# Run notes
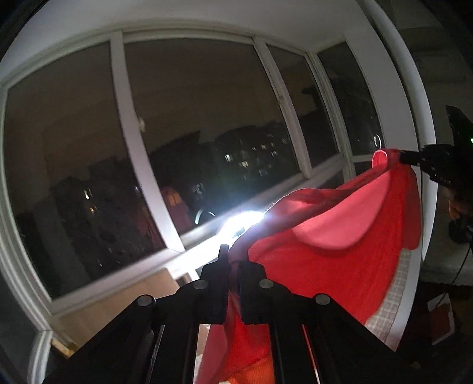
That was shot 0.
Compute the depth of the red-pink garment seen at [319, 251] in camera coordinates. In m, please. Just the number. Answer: 0.145
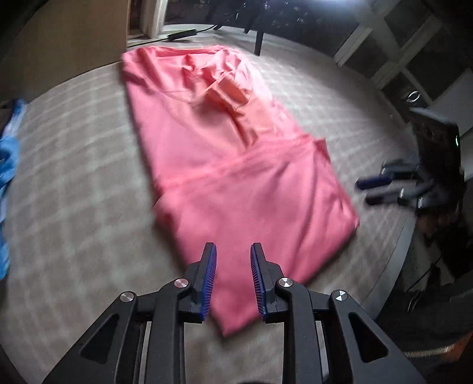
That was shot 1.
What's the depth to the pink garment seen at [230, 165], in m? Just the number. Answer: 0.191
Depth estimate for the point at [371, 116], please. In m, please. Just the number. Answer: 0.494
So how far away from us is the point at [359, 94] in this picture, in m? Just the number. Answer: 0.542
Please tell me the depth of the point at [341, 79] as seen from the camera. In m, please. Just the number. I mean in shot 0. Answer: 1.131
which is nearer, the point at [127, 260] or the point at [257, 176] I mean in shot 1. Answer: point at [127, 260]
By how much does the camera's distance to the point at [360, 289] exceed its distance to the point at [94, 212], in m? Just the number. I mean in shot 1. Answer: 0.066
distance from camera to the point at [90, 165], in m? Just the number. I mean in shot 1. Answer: 0.148
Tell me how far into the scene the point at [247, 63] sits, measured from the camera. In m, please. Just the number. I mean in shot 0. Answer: 0.846
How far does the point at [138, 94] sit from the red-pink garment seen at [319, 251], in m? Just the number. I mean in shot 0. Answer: 0.777
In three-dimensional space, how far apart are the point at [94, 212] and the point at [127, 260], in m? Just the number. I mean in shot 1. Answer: 0.057
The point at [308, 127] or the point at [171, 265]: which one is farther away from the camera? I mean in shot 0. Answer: point at [308, 127]
